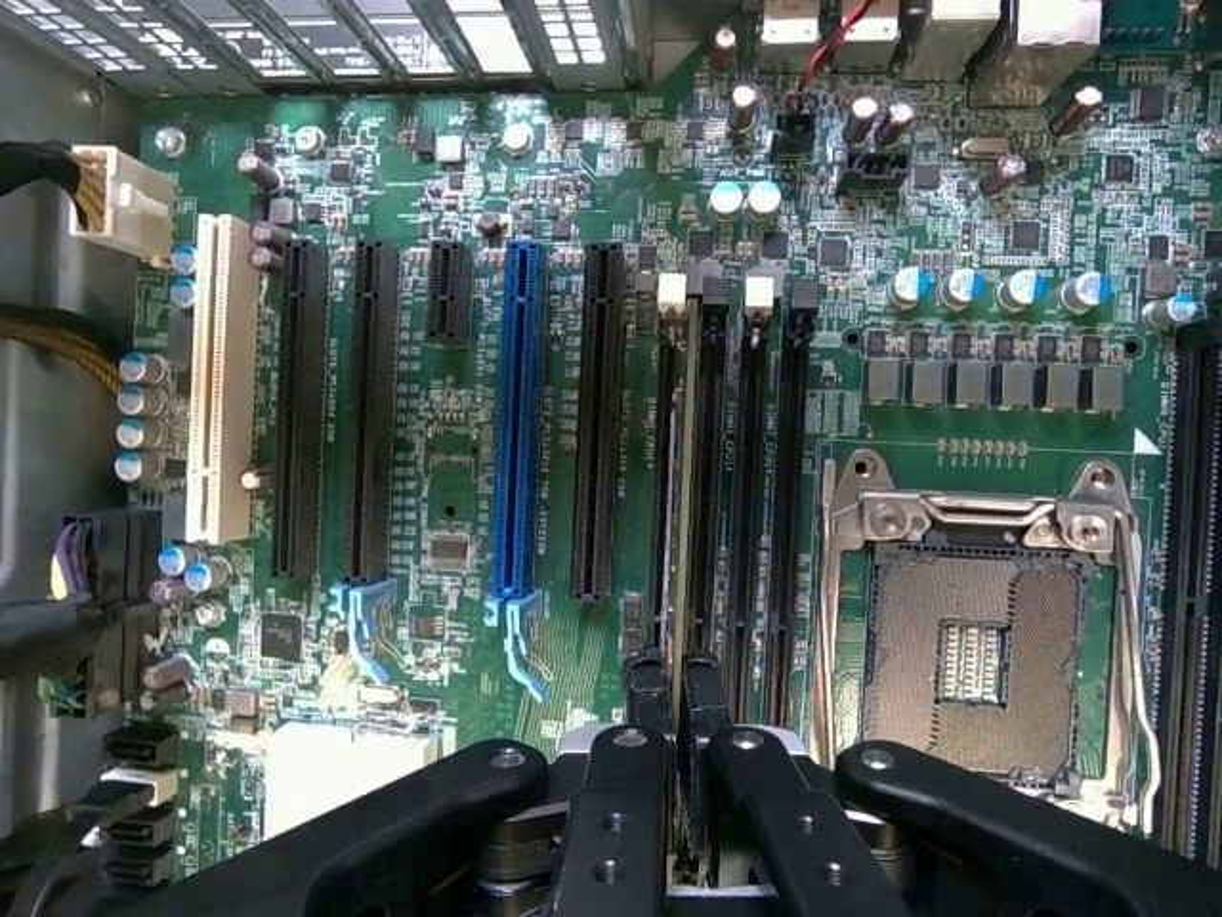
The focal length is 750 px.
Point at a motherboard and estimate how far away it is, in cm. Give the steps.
Pixel: (736, 363)
Opposite edges: (117, 462), (1173, 416)
Size in pixels = √((1173 − 117)² + (462 − 416)²) = 1057 px
Real size ≈ 27.3 cm
Depth = focal length × real size ÷ size in pixels = 750 × 27.3 ÷ 1057 = 19.4 cm
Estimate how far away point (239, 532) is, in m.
0.203
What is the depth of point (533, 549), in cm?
19.9
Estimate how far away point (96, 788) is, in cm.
20.4
